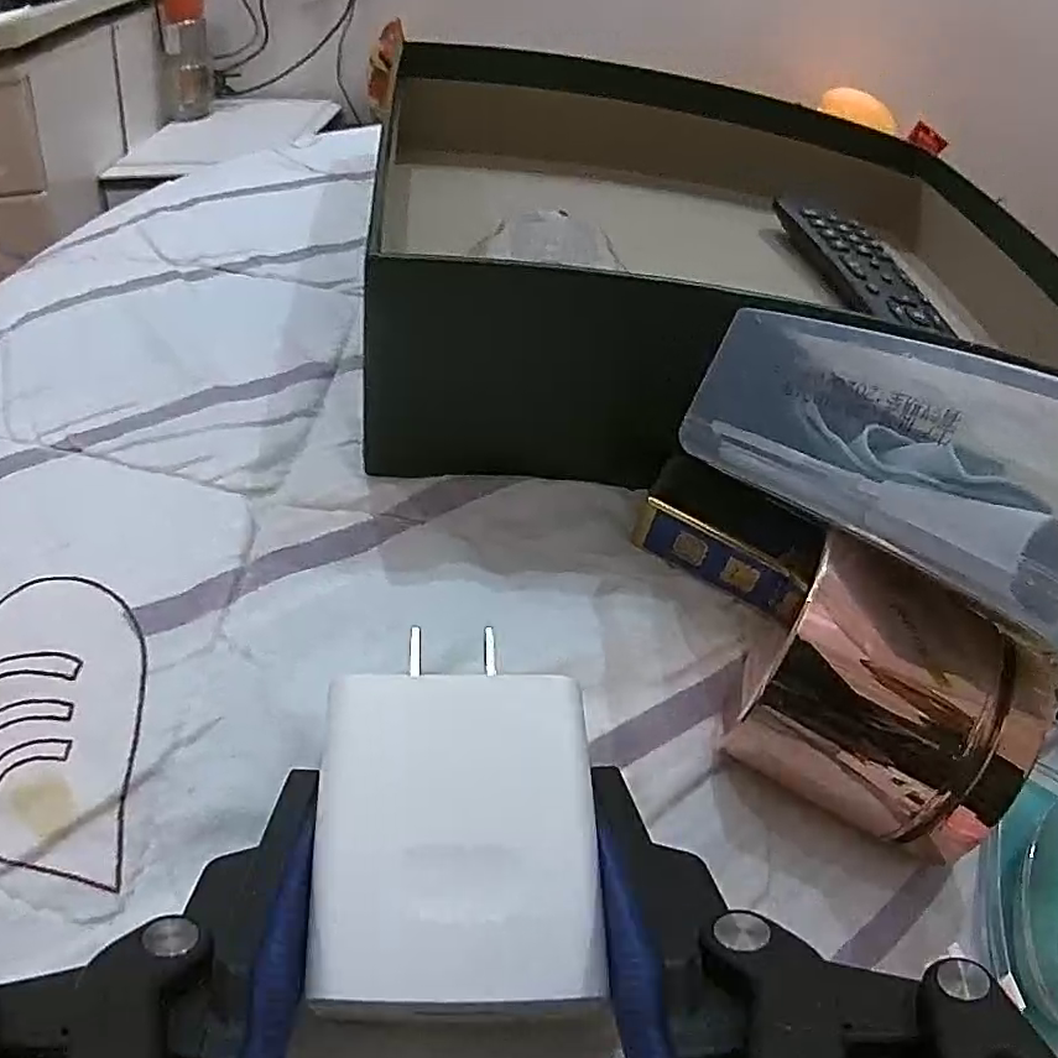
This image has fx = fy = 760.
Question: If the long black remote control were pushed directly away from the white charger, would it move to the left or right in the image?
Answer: right

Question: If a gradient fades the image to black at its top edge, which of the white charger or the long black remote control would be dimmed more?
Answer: the long black remote control

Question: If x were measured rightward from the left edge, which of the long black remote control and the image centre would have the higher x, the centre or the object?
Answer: the object

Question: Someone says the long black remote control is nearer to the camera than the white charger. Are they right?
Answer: no

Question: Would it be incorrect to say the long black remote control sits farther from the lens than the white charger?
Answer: no

